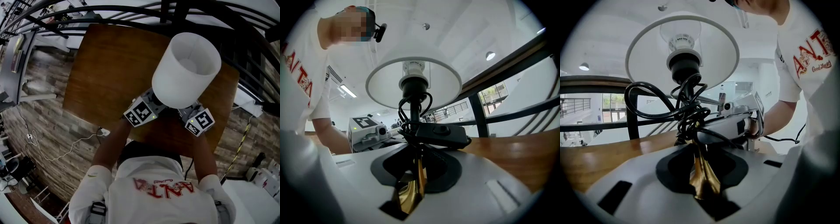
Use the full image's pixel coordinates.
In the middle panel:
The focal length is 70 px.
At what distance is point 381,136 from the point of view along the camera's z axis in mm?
150

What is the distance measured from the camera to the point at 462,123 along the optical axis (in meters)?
0.42

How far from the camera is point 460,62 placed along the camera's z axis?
3098mm

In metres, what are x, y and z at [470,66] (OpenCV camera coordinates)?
(3.497, -3.094, 3.334)

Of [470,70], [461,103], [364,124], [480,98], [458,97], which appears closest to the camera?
[364,124]

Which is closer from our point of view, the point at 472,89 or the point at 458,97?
the point at 472,89

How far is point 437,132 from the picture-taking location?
0.271 feet

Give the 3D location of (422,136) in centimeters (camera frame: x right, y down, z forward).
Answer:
(0.4, 3.2, 8.1)

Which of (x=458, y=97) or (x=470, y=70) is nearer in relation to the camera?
(x=458, y=97)

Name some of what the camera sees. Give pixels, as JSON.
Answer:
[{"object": "black cord switch", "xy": [440, 133]}, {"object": "bulb socket", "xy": [414, 85]}]

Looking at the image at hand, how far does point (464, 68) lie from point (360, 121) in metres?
5.63

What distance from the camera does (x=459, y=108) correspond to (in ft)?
18.58

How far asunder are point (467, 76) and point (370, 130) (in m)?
6.63

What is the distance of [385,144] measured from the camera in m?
0.14

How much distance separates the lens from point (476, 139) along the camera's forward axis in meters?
0.25

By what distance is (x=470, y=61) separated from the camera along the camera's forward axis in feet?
9.68

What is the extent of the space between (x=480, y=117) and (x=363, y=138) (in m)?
0.49
